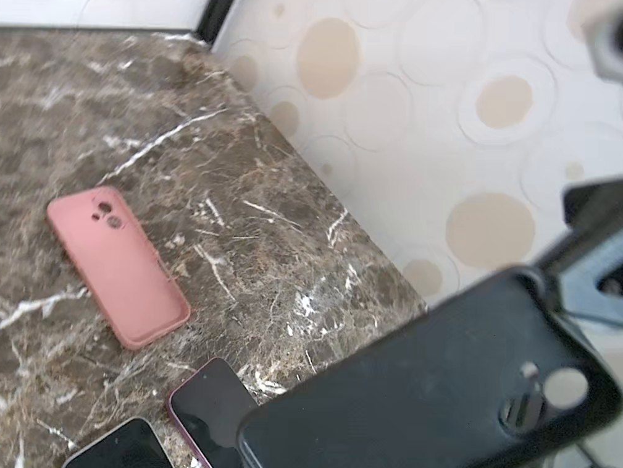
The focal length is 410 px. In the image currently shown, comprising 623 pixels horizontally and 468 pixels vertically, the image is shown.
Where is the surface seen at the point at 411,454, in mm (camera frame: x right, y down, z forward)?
(43, 92, 195)

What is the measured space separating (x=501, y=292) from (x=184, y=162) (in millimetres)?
393

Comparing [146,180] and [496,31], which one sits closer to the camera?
[146,180]

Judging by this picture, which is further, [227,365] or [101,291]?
[227,365]

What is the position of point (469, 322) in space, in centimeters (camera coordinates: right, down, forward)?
(6.1, 3.5, 18.9)

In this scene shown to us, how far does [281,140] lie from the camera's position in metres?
0.66

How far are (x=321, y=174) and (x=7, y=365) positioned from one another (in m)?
0.58

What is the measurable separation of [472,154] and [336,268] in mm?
242

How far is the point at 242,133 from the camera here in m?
0.60

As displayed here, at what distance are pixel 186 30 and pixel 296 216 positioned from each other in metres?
0.37

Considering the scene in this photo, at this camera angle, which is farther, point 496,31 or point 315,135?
point 315,135

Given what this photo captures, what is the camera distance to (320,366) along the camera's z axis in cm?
43.6

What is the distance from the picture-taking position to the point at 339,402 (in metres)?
0.19

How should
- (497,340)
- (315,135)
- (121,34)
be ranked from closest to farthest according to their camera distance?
(497,340) → (121,34) → (315,135)

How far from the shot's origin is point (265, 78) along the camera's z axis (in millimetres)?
750

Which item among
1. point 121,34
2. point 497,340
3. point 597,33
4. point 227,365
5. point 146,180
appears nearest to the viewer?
point 497,340

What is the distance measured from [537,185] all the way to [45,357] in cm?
60.1

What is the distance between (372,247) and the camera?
0.64m

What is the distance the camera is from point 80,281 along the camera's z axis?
0.31 m

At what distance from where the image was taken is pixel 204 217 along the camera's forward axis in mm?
457

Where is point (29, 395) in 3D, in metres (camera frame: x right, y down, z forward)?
(-0.192, 0.104, 0.241)

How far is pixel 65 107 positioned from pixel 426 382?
43.4cm

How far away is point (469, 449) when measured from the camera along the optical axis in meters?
0.20
